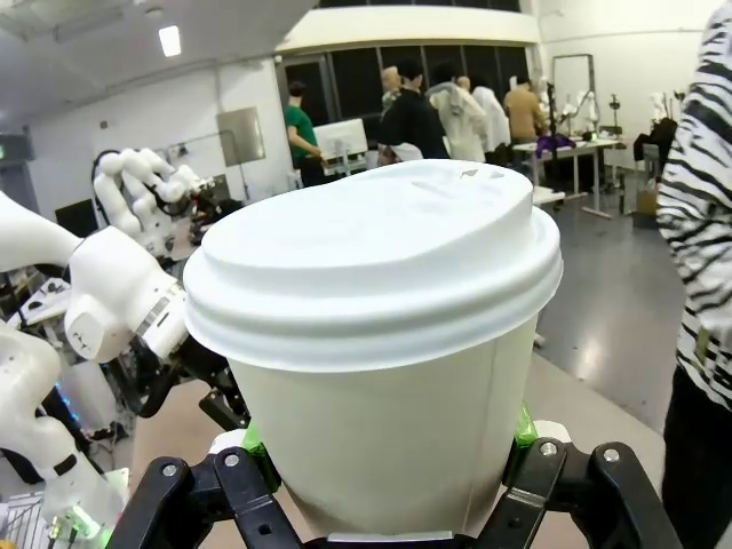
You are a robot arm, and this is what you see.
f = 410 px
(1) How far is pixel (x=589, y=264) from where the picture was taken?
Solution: 3.09 meters
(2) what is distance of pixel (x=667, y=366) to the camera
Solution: 1.80 meters
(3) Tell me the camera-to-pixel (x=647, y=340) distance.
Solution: 2.04 meters
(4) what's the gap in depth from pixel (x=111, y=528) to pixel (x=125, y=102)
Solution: 4.35 meters
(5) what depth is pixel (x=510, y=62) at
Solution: 6.30 meters
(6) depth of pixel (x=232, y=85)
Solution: 5.54 meters
